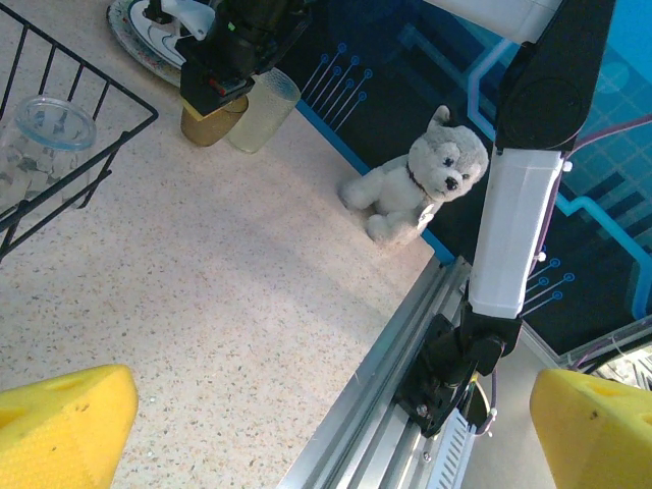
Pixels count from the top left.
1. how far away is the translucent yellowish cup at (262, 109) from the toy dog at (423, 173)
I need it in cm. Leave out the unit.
24.9
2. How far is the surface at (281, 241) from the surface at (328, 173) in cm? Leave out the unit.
22.5
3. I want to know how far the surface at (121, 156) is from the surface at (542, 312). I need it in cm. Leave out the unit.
76.8
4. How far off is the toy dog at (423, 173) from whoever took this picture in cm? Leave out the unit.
58.6
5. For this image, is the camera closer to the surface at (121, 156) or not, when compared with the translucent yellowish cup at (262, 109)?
yep
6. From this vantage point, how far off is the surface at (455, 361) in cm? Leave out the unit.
49.7
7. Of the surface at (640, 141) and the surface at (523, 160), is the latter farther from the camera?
nope
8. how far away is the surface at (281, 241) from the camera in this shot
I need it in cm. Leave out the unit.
53.2
